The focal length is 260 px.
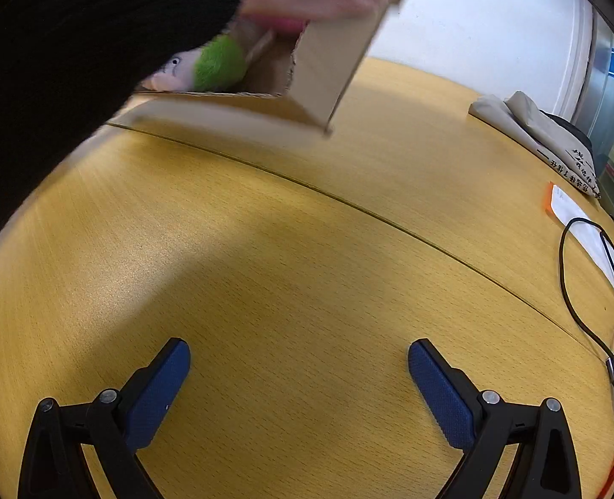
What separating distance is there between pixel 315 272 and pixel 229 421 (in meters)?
0.08

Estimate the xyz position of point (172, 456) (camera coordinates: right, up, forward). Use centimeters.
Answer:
(-5.7, -8.7, 7.2)

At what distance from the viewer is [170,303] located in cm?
12.0

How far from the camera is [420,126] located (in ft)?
0.86

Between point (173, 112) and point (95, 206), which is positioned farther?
point (173, 112)

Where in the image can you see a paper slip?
(588, 230)

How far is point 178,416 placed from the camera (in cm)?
8.5

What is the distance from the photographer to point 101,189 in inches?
7.00

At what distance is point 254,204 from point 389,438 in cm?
15.0

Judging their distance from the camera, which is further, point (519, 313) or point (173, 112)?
point (173, 112)

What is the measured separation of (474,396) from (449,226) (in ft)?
0.41

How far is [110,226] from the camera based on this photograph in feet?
0.50

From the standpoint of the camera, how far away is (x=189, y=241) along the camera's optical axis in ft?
0.48

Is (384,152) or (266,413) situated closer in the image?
(266,413)

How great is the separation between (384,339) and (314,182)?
0.12 m

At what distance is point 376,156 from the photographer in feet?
0.68

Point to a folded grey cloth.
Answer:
[536, 137]

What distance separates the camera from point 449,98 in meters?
0.39

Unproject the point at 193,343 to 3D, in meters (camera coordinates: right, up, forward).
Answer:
(-0.053, -0.043, 0.107)
